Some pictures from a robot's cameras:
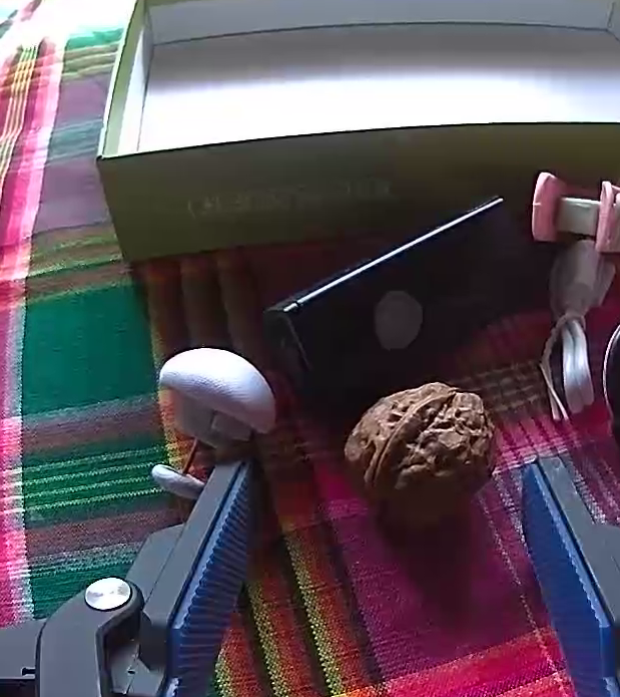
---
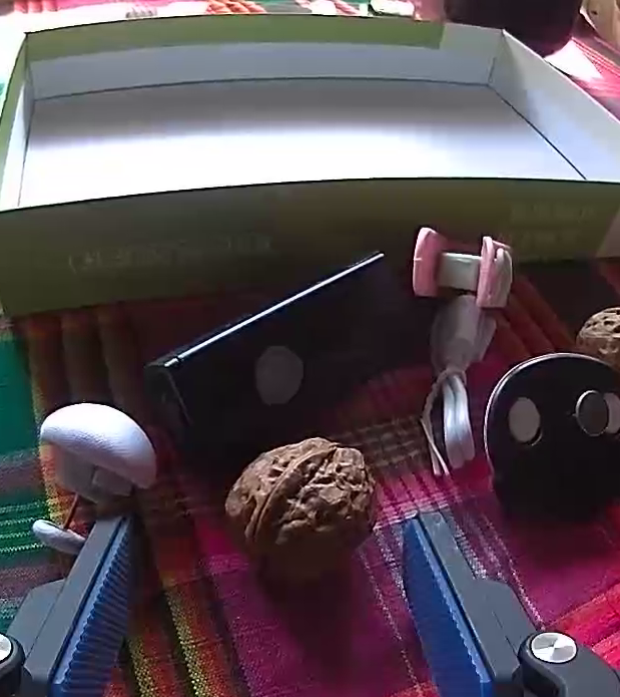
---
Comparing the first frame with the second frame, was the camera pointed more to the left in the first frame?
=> Yes
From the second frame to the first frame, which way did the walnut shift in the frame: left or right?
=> Right
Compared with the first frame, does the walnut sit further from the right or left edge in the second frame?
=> Right
